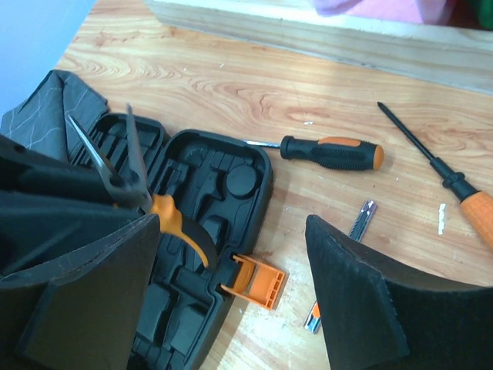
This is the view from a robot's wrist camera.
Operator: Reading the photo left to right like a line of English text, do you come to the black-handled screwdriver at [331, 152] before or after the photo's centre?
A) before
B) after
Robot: B)
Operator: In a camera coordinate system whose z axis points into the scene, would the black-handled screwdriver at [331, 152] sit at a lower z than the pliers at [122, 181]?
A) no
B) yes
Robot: A)
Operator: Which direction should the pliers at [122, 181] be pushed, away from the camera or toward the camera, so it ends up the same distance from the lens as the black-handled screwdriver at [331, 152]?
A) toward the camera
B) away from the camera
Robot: B)
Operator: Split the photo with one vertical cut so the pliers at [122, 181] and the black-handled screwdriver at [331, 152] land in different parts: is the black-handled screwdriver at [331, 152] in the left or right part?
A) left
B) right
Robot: B)
